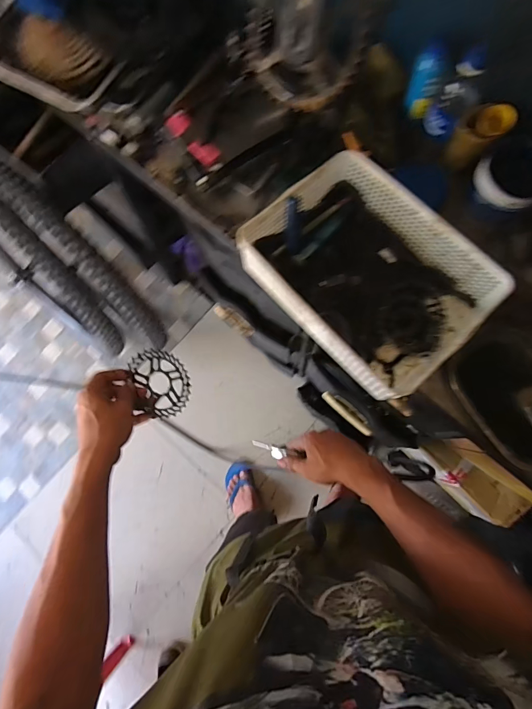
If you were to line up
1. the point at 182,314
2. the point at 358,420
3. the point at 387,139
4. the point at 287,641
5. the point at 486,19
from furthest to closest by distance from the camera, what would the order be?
the point at 182,314 > the point at 358,420 > the point at 387,139 > the point at 486,19 > the point at 287,641

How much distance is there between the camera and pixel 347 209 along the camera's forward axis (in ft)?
2.108

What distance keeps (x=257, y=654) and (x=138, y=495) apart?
1.269m

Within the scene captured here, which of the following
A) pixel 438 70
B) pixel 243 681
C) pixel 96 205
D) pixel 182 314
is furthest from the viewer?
pixel 182 314

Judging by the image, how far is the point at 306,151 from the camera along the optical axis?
0.664 meters

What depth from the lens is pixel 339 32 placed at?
0.411m

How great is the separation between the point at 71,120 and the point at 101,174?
0.244 meters

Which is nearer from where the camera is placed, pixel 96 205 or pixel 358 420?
pixel 358 420

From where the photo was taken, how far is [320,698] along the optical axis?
0.230 metres

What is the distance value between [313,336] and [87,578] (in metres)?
0.409

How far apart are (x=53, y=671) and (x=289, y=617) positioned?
0.761 ft

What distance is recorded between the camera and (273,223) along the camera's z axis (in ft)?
1.938

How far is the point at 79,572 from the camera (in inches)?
15.77

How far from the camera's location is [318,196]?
617 millimetres

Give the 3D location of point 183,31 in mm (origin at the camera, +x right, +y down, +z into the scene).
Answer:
(-145, -570, 672)

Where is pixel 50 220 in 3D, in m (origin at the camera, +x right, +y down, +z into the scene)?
(-0.487, -0.303, 0.862)

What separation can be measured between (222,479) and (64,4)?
50.26 inches

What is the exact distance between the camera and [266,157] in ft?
2.219

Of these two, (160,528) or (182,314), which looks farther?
(182,314)

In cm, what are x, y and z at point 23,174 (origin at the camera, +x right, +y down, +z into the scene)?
(-53.7, -39.9, 84.4)

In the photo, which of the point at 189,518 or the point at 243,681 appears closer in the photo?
the point at 243,681

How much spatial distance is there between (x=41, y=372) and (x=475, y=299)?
1521 millimetres

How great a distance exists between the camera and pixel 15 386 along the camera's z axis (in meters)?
1.500
